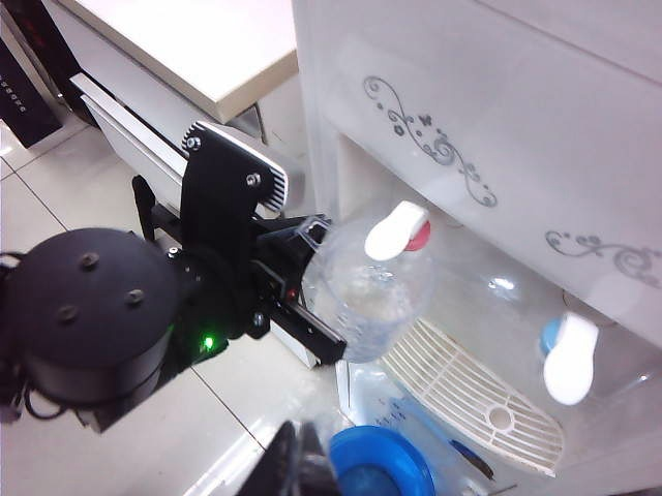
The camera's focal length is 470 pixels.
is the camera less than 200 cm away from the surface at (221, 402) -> yes
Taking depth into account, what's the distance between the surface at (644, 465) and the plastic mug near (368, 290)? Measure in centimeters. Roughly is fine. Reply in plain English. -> In the real scene, the surface at (644, 465) and the plastic mug near (368, 290) are separated by 19 cm, point to point.
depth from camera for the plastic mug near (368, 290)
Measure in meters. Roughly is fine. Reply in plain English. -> The distance from the camera to the plastic mug near (368, 290) is 0.29 m.
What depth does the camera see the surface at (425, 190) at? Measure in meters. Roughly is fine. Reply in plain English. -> The range from the camera to the surface at (425, 190) is 0.25 m.
